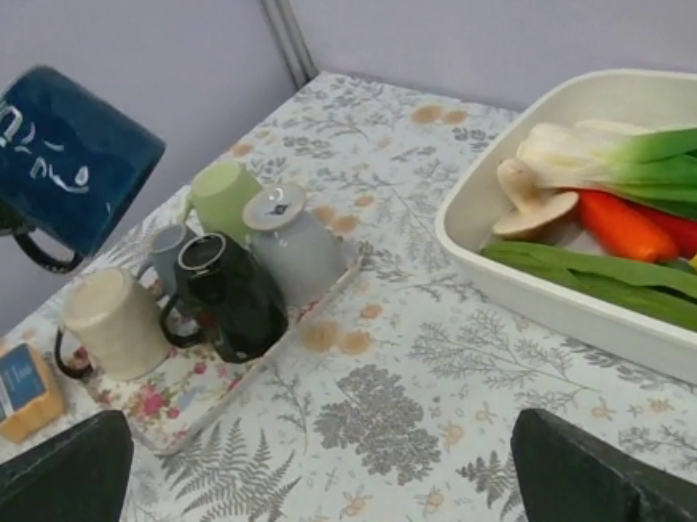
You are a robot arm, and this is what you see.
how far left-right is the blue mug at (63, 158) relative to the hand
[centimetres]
left 14.7 cm
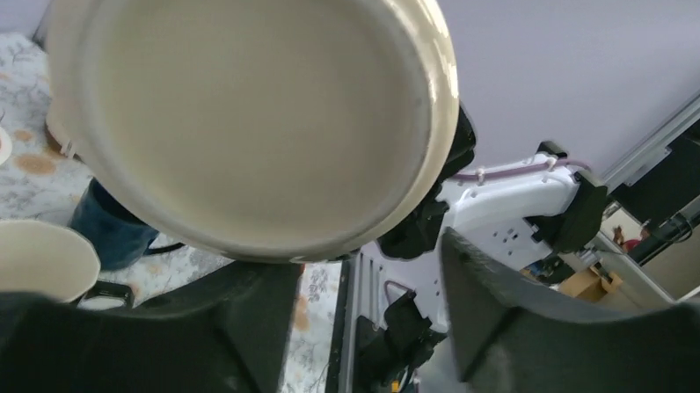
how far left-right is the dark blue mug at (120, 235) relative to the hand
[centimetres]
left 27.1 cm
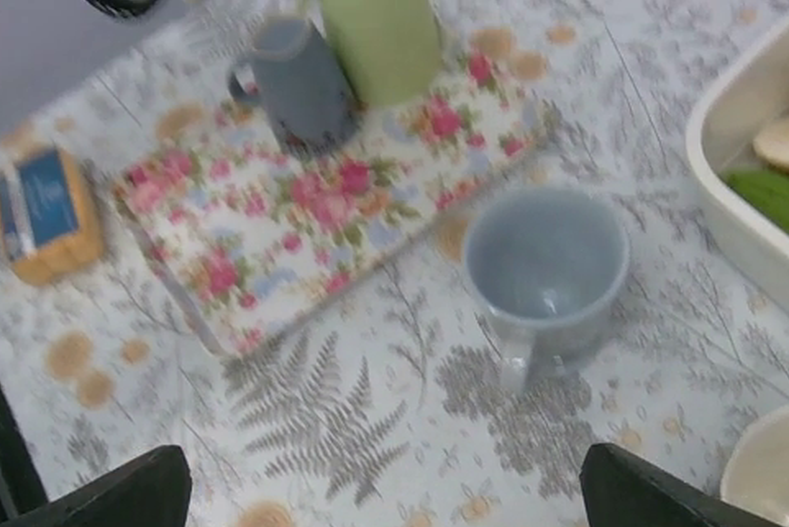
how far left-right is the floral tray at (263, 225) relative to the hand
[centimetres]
left 9.4 cm
